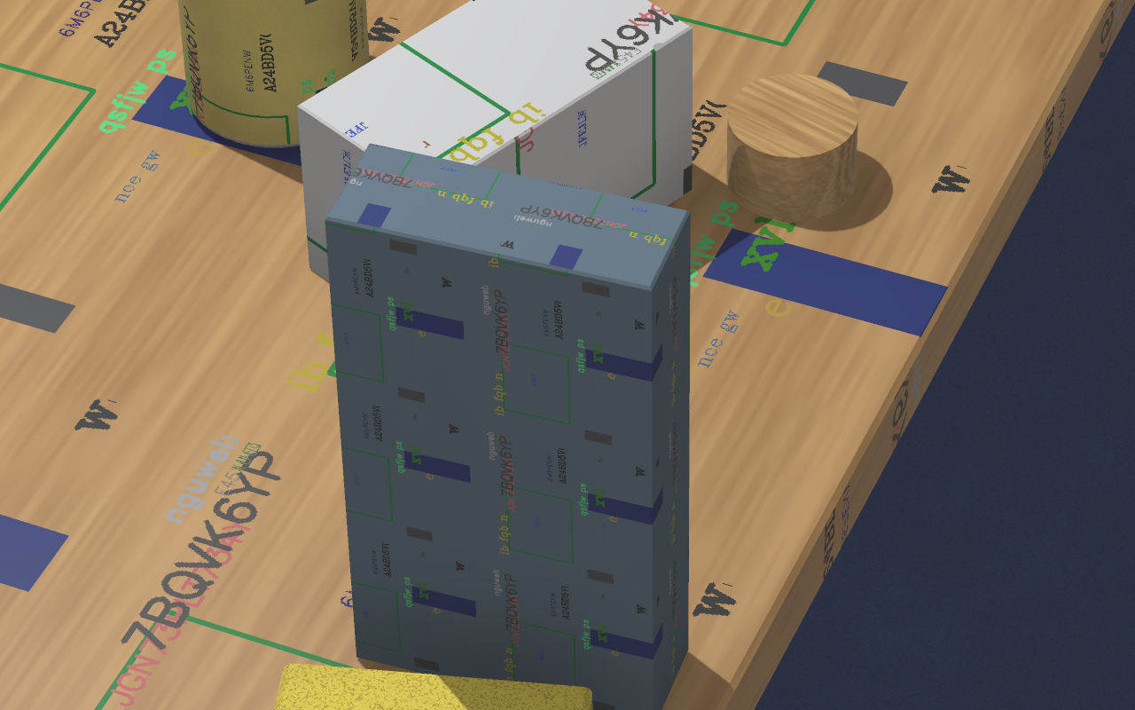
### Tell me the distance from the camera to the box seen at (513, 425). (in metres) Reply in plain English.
Close to 1.24 meters.

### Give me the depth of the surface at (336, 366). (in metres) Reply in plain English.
1.25 meters, roughly.

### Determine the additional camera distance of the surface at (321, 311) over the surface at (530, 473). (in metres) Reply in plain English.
My estimate is 0.20 meters.

